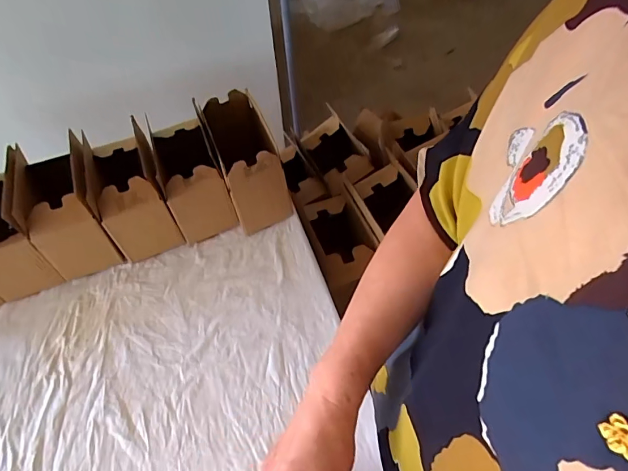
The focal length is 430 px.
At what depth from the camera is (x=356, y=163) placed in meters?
1.050

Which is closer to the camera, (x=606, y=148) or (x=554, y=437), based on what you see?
(x=606, y=148)

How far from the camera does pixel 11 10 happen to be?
2.321 ft

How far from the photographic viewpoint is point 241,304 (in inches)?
29.49

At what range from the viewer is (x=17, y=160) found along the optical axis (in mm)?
792

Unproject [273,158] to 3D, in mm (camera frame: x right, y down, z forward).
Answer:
(-71, -133, 741)

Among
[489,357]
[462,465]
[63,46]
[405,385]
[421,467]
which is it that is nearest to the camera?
[489,357]

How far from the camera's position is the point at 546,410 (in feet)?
0.684

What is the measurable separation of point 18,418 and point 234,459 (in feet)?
1.145

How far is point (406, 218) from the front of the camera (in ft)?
1.343

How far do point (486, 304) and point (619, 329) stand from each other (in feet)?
0.232

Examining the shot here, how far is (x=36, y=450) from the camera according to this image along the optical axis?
0.622 metres

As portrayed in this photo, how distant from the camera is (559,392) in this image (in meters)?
0.201

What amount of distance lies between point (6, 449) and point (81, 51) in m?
0.706

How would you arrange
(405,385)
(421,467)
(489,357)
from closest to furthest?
(489,357) < (421,467) < (405,385)

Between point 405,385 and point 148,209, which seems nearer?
point 405,385

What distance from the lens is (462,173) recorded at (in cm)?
33.9

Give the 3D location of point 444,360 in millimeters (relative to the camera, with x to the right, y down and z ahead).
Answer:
(91, 88, 304)

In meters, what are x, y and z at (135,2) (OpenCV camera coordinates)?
(-0.290, -0.377, 0.693)

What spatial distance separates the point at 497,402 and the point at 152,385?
573 mm

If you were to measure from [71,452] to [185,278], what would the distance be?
31.9cm

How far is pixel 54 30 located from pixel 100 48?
7.9 centimetres

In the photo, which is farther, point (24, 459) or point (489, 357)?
point (24, 459)
